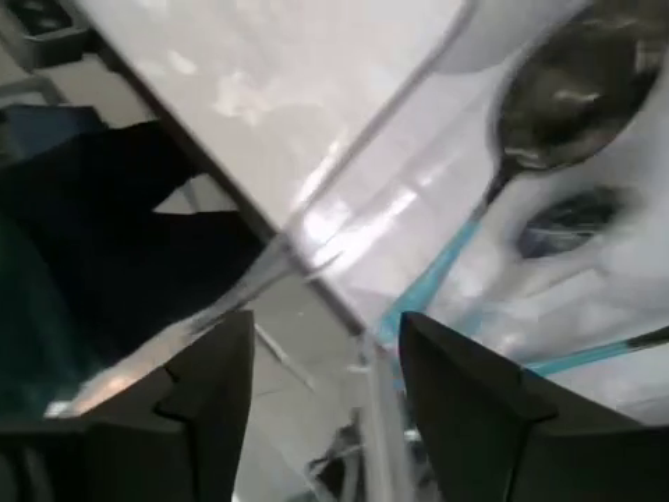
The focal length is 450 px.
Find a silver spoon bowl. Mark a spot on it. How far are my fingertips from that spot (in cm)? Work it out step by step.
Where the fingertips would meet: pixel (330, 331), depth ≈ 10.9 cm
Silver spoon bowl: pixel (583, 77), depth ≈ 15.5 cm
Forward = object depth - fingertip depth = 15.5 - 10.9 = 4.6 cm
Right of the fingertips ≈ 9.3 cm
Down from the fingertips ≈ -8.0 cm
Distance = sqrt(forward^2 + right^2 + down^2) = sqrt(4.6^2 + 9.3^2 + (-8.0)^2) = 13.1 cm
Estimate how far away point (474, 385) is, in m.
0.072
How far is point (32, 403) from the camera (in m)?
0.522
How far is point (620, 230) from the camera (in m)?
0.172
